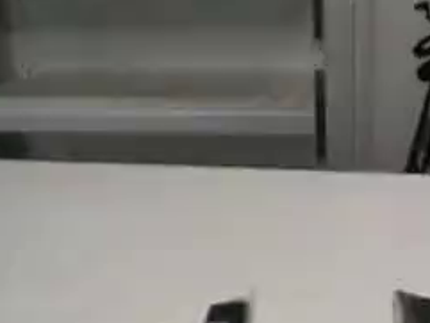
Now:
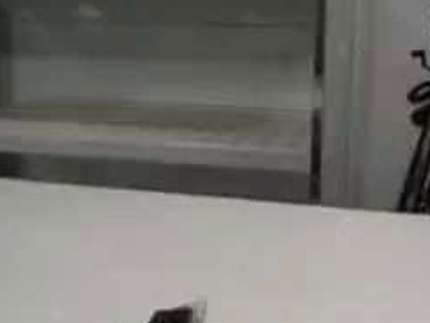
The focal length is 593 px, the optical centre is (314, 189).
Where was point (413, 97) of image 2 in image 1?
[418, 51]
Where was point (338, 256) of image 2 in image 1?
[345, 222]
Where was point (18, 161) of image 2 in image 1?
[23, 139]
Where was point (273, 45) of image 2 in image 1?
[273, 6]
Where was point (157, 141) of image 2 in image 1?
[161, 112]
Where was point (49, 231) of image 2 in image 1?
[51, 212]
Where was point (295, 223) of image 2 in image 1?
[300, 191]
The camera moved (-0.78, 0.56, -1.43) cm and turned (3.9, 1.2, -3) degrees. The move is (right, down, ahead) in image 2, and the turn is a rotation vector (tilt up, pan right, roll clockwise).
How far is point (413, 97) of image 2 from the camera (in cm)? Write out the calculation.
Same point in image 1: (418, 51)
Lens distortion: small
Without the rotation = (418, 51) rotated by (-3.9, -1.2, 3) degrees = (410, 99)
Parallax in x = 410 - 413 = -3 px, too small to triangulate
Depth: about 132.7 cm
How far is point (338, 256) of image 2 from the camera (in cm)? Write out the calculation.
Same point in image 1: (345, 222)
Lens distortion: small
Without the rotation = (345, 222) rotated by (-3.9, -1.2, 3) degrees = (330, 264)
Parallax in x = 330 - 338 = -8 px, too small to triangulate
Depth: about 52.1 cm
